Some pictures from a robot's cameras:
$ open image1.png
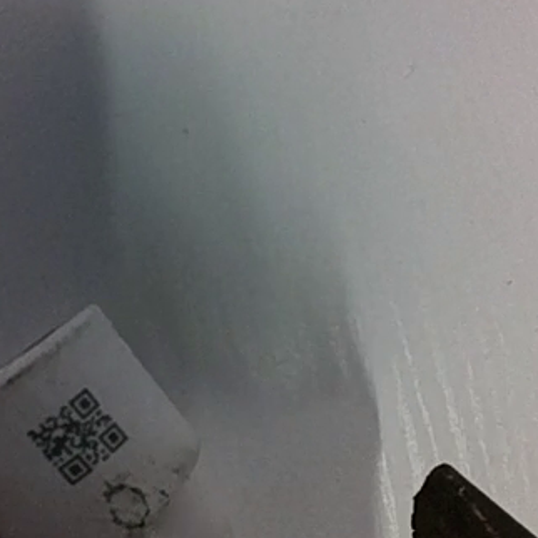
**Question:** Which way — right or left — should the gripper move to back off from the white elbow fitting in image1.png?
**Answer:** right

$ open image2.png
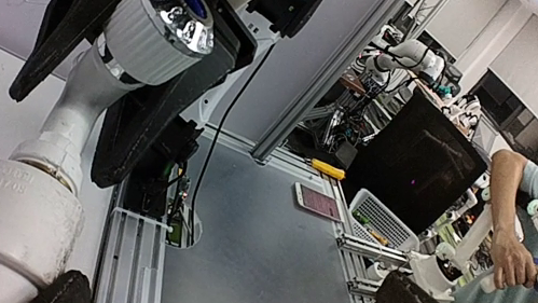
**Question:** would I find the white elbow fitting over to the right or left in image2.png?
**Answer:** left

